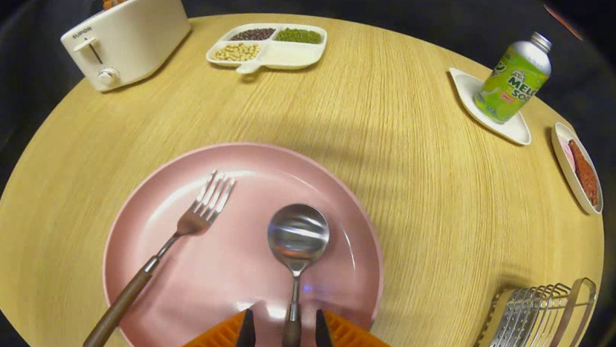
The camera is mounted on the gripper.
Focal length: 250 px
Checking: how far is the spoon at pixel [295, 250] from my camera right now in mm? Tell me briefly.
Close to 152 mm.

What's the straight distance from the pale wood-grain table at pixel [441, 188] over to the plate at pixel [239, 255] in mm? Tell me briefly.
About 189 mm.

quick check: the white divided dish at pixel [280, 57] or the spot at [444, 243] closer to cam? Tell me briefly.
The spot at [444, 243] is closest.

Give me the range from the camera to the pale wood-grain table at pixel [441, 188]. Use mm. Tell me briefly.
It's 212 mm away.

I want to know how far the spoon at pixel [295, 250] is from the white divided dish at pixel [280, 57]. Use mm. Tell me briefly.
261 mm or so.

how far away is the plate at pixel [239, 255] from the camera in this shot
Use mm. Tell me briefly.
It's 169 mm away.

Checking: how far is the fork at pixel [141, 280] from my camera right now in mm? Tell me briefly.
131 mm, roughly.

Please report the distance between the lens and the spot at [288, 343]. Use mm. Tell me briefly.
About 118 mm from the camera.

